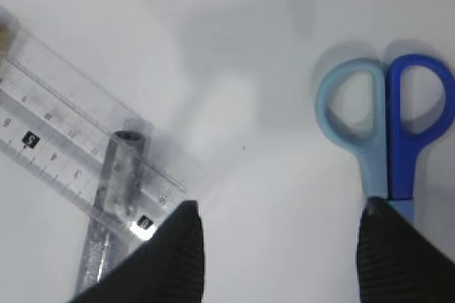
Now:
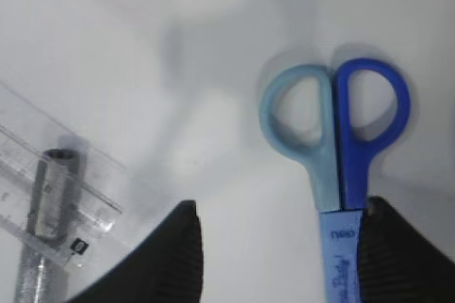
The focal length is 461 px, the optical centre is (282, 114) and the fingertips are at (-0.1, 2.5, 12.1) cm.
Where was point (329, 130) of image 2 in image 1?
[380, 122]
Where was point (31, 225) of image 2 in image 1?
[100, 201]
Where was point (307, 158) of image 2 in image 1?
[358, 148]
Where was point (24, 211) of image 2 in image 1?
[94, 188]
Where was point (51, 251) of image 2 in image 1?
[118, 226]
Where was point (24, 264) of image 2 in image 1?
[91, 239]
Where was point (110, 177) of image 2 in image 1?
[173, 157]
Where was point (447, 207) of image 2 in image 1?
out of view
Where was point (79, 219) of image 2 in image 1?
[145, 197]
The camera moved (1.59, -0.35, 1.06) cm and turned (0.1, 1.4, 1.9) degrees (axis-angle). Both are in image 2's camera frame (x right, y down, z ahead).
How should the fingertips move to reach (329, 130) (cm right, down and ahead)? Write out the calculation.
Same point in image 1: (380, 122)
Lens distortion: small
With the camera's turn undone = (380, 122) rotated by (-0.1, -1.4, -1.9) degrees = (369, 120)
Shift in x = 369 − 329 = 40 px
Pixels from centre = 369 − 282 = 87 px
Depth = (focal length × move right − pixels from centre × move ahead) / shift = (461 × 1.59 − 87 × 1.06) / 40 = (732.99 − 92.22) / 40 = 640.77 / 40 = 16.0 cm
Right of the camera = (x − centre x) × depth / focal length = (329 − 282) × 16.0 / 461 = 1.6 cm
Down from the camera = (y − centre y) × depth / focal length = (130 − 114) × 16.0 / 461 = 0.6 cm
Offset = (right, down, depth) − fingertips = (1.6, 0.6, 16.0) − (-0.1, 2.5, 12.1) = (1.7, -1.9, 3.9) cm
Between the fingers? no
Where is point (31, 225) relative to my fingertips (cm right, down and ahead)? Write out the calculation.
Same point in image 1: (100, 201)
Lens distortion: small
With the camera's turn undone = (100, 201) rotated by (-0.1, -1.4, -1.9) degrees = (90, 209)
Shift in x = 90 − 31 = 59 px
Pixels from centre = 90 − 282 = -192 px
Depth = (focal length × move right − pixels from centre × move ahead) / shift = (461 × 1.59 − (-192) × 1.06) / 59 = (732.99 − (-203.52)) / 59 = 936.51 / 59 = 15.9 cm
Right of the camera = (x − centre x) × depth / focal length = (31 − 282) × 15.9 / 461 = -8.7 cm
Down from the camera = (y − centre y) × depth / focal length = (225 − 114) × 15.9 / 461 = 3.8 cm
Offset = (right, down, depth) − fingertips = (-8.7, 3.8, 15.9) − (-0.1, 2.5, 12.1) = (-8.6, 1.3, 3.8) cm
Between the fingers? no
